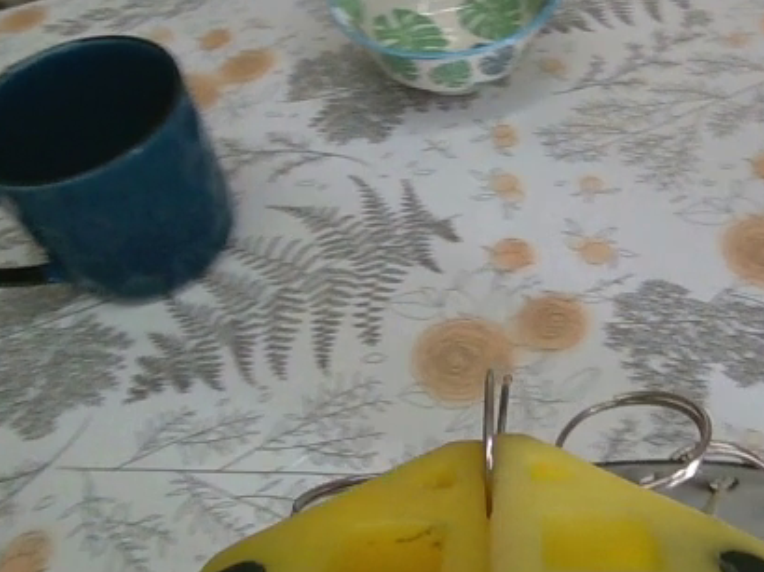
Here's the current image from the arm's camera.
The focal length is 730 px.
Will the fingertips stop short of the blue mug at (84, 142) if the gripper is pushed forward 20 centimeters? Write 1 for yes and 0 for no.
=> 1
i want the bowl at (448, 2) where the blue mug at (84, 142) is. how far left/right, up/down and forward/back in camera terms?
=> 16.1 centimeters left, 9.4 centimeters down and 10.9 centimeters back.
